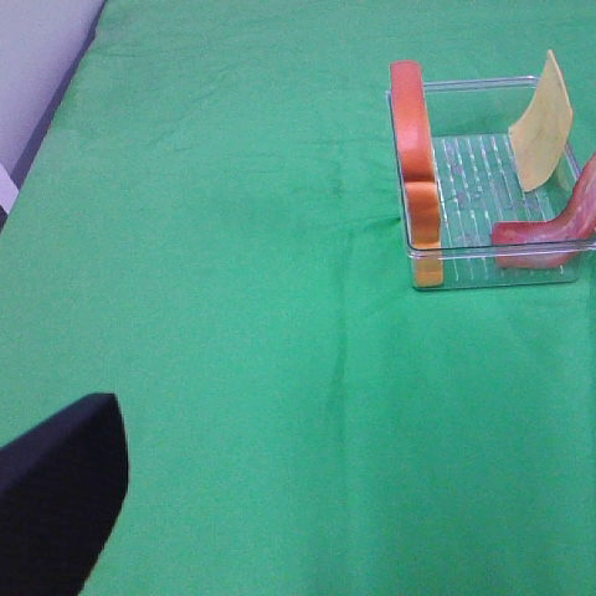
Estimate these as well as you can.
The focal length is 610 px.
Give the up/down error between the gripper's forward axis and the thin yellow cheese slice at (x=541, y=118), measured in the wrist camera view. Give it in mm.
Answer:
11 mm up.
Would you say the thin yellow cheese slice at (x=541, y=118) is left or right of the gripper?
Answer:
Right.
How far away along the pointing direction is the thin yellow cheese slice at (x=541, y=118) from the gripper fingertips, in mm?
Answer:
401 mm.
